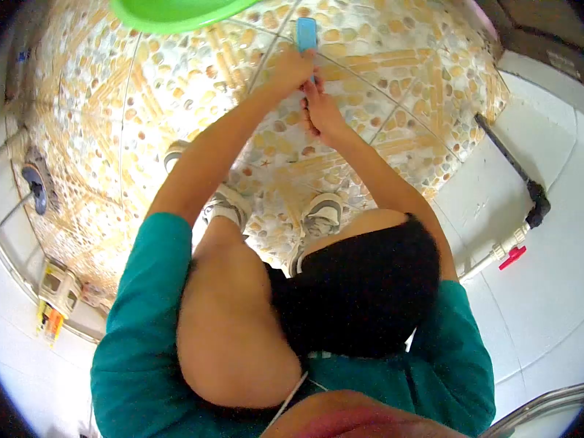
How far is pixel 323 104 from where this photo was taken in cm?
34.6

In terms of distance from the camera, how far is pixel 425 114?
16.68 inches

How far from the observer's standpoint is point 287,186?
1.874 ft

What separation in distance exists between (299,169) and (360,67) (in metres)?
0.281

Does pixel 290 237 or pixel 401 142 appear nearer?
pixel 401 142

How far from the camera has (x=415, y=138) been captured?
0.471 metres

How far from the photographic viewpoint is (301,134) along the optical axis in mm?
473

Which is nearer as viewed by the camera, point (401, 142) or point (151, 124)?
point (151, 124)

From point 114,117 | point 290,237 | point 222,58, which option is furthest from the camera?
point 290,237

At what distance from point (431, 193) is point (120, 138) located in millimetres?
880

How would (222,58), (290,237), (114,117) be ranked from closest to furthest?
(222,58)
(114,117)
(290,237)

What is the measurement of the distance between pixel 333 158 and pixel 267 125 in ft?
0.577

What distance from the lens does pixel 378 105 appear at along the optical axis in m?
0.420

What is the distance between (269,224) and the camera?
2.154 ft

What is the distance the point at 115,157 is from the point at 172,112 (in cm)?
23.0

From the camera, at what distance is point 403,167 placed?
1.738 ft

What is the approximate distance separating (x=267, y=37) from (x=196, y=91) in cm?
18.6

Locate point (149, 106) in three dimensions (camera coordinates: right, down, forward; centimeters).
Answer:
(-32.7, -25.3, 38.7)

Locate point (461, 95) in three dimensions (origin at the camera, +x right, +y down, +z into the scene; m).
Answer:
(0.419, -0.307, 0.369)

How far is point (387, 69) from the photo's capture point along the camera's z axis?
14.24 inches

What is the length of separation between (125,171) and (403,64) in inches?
29.16

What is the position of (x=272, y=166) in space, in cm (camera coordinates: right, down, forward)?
(-4.8, -12.7, 52.9)
